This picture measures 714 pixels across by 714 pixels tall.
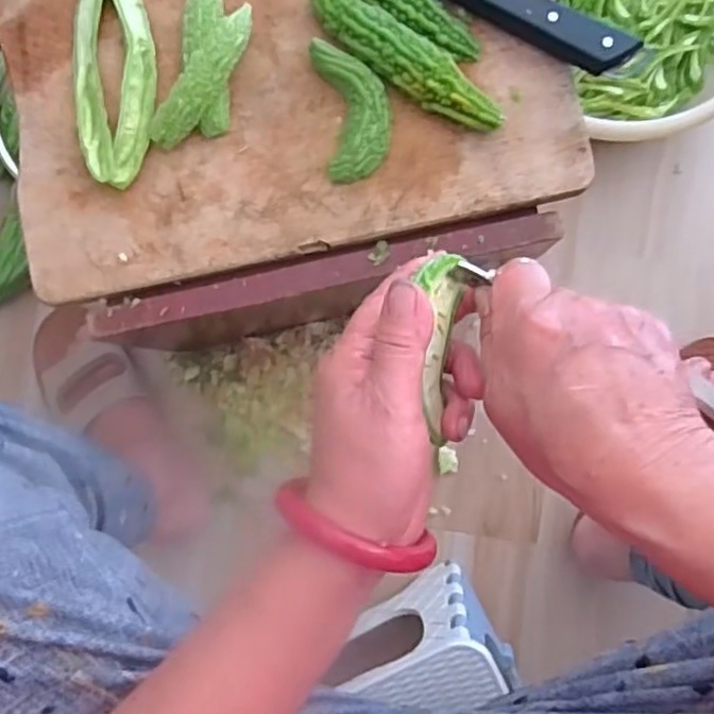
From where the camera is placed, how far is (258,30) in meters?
0.480

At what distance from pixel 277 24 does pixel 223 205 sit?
5.30 inches

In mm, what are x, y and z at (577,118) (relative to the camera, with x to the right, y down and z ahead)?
(150, -163, 464)

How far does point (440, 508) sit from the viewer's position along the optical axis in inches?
27.45

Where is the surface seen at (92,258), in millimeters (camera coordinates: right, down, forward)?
(-182, -68, 474)

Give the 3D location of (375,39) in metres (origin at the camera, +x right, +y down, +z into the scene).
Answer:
(0.012, -0.211, 0.451)

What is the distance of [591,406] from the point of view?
0.266 m

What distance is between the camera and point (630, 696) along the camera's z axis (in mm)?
374

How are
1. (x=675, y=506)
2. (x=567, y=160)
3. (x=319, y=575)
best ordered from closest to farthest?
1. (x=675, y=506)
2. (x=319, y=575)
3. (x=567, y=160)

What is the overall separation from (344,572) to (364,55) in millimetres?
336

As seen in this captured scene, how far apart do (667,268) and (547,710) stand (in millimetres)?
469

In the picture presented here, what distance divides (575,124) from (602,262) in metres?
0.265

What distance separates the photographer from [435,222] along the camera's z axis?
47.2 cm

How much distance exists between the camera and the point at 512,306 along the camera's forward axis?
283 millimetres

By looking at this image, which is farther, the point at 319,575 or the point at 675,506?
the point at 319,575

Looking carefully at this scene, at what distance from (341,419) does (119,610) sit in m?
0.173

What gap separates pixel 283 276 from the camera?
48.3 cm

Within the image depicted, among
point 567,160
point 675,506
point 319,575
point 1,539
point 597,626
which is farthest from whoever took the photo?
point 597,626

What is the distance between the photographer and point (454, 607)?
1.961 ft

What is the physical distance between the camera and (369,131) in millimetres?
456

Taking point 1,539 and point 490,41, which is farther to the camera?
point 490,41

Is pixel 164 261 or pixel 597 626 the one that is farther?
pixel 597 626

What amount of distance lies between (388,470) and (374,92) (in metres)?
0.283
